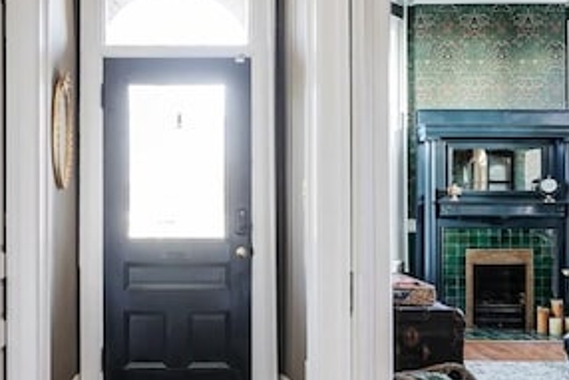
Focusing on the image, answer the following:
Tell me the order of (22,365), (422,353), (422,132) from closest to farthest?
1. (22,365)
2. (422,353)
3. (422,132)

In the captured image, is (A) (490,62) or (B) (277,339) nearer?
(B) (277,339)

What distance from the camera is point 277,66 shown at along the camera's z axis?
3.91 meters

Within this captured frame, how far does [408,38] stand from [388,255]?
4331mm

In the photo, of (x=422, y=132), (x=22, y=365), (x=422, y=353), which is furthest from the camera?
(x=422, y=132)

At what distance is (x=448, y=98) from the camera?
693cm

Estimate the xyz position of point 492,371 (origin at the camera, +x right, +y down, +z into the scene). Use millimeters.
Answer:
(1406, 1254, 5100)

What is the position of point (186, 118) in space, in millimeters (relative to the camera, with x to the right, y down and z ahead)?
(-556, -399, 3835)

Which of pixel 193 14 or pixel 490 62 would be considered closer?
pixel 193 14

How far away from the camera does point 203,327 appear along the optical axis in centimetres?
383

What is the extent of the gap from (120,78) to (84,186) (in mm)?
627

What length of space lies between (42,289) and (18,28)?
1062 millimetres

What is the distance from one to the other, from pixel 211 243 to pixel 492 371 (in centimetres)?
241

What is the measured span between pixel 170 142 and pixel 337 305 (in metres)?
1.47

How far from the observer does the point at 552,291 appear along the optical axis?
277 inches

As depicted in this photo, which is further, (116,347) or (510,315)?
(510,315)

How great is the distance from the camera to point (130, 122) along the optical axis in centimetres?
377

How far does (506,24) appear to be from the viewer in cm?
701

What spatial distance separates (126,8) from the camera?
3855mm

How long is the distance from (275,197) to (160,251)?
701mm

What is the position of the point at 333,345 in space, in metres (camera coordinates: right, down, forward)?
(0.18, 0.63, 2.87)

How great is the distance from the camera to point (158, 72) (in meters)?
3.79

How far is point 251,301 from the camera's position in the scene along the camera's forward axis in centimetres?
386
